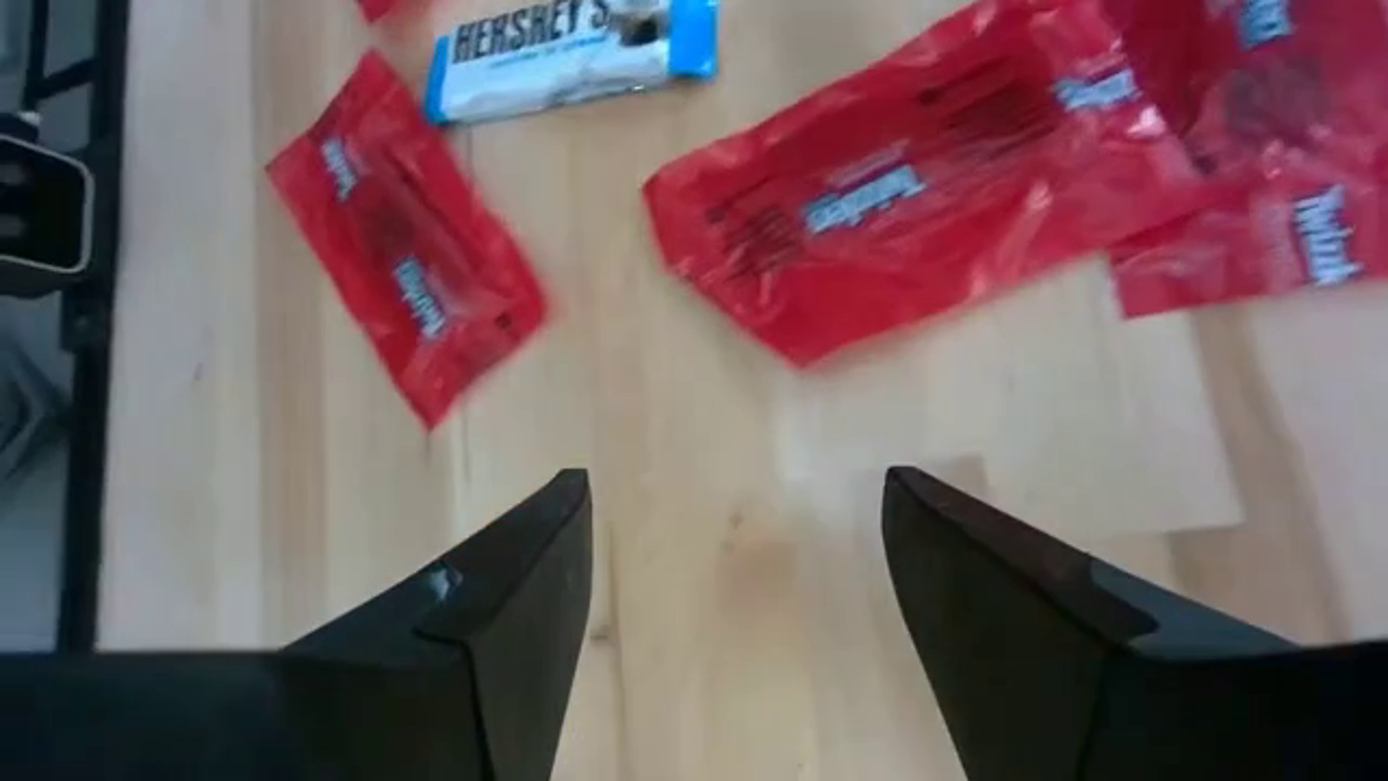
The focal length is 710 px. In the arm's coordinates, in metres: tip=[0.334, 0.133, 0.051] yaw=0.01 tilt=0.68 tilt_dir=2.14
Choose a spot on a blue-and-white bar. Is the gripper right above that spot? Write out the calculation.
Blue-and-white bar: at (567, 61)
Where the gripper would land: (833, 513)
Error right in the picture ≈ -0.063 m
Error up in the picture ≈ 0.119 m
Picture right, in the arm's axes = (cos(yaw), sin(yaw)) = (cos(0.01), sin(0.01)) = (1.000, 0.010)
Picture up, in the arm's axes = (-sin(yaw), cos(yaw)) = (-0.010, 1.000)
Move = error right · picture right + error up · picture up = -0.063 · (1.000, 0.010) + 0.119 · (-0.010, 1.000) = (-0.064, 0.118) m
Target = tip + move = (0.334, 0.133) + (-0.064, 0.118) = (0.270, 0.251) m
Distance to move = √((-0.064)² + 0.118²) = 0.134 m
Lined up (within 0.02 m)? 0.134 ≥ 0.02, so no
